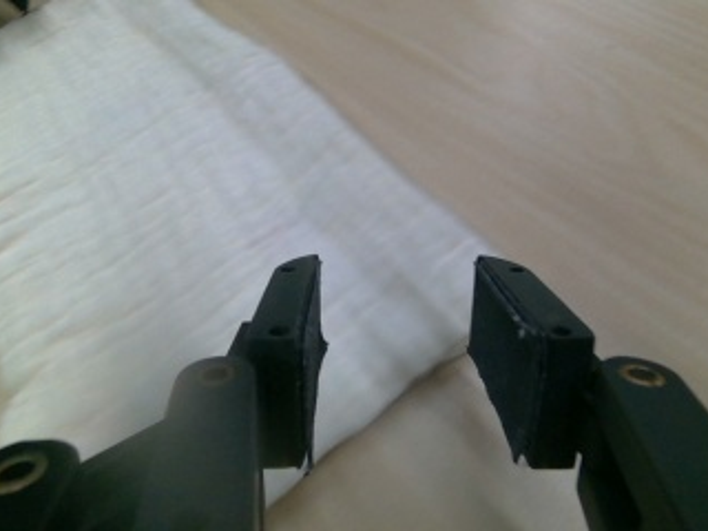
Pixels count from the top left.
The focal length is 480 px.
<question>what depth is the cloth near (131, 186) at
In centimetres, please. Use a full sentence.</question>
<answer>The cloth near (131, 186) lies at roughly 19.1 centimetres from the camera.</answer>
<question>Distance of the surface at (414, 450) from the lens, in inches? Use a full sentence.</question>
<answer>The distance from the camera to the surface at (414, 450) is 5.0 inches.</answer>
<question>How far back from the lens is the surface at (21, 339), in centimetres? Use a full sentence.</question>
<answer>From the lens, the surface at (21, 339) is about 16.2 centimetres away.</answer>
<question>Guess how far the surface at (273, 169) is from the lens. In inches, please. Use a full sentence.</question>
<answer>From where the picture was taken, the surface at (273, 169) is about 7.2 inches away.</answer>
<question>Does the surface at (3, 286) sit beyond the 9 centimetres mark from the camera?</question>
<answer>Yes</answer>
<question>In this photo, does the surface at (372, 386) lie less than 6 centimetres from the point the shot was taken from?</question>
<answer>No</answer>
